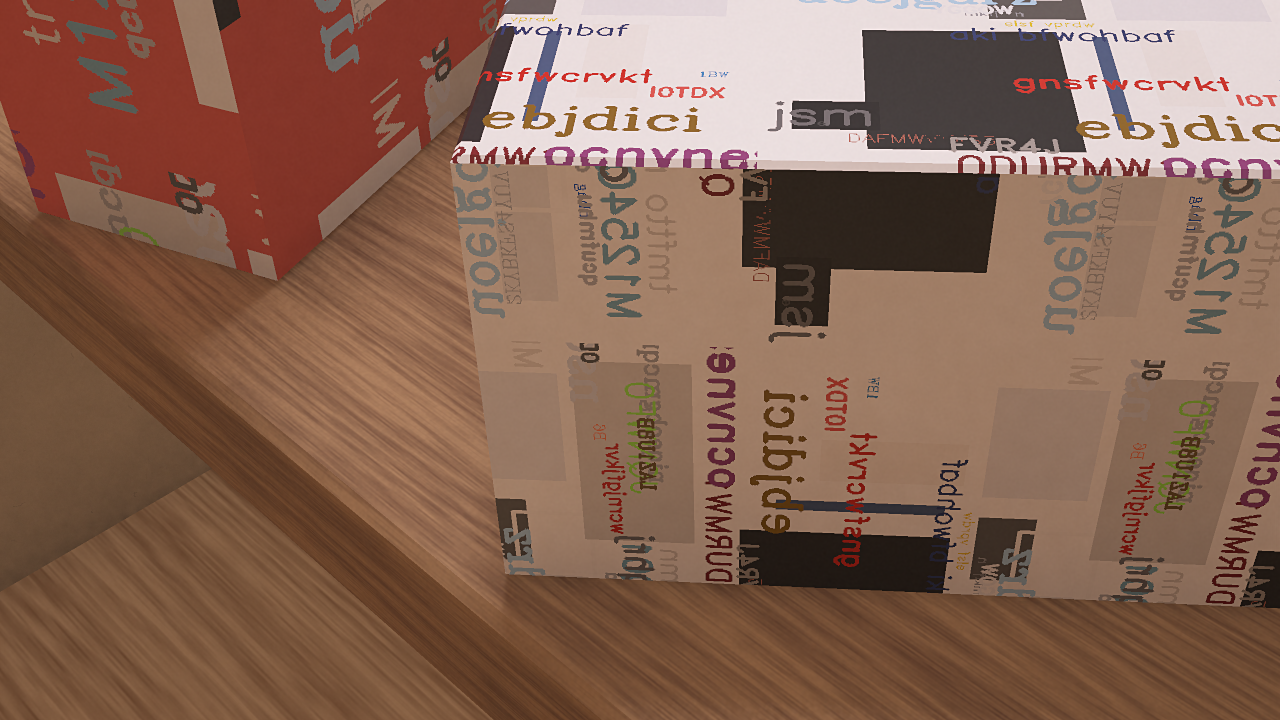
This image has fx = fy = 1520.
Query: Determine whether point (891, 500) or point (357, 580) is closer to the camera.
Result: Point (891, 500)
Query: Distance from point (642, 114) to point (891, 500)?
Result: 6.7 cm
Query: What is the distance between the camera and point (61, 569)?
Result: 114.0 cm
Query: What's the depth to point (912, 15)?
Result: 21.3 cm
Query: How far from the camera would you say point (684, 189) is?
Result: 18.8 cm
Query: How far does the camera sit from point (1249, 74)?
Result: 19.7 cm
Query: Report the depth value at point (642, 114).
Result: 19.4 cm
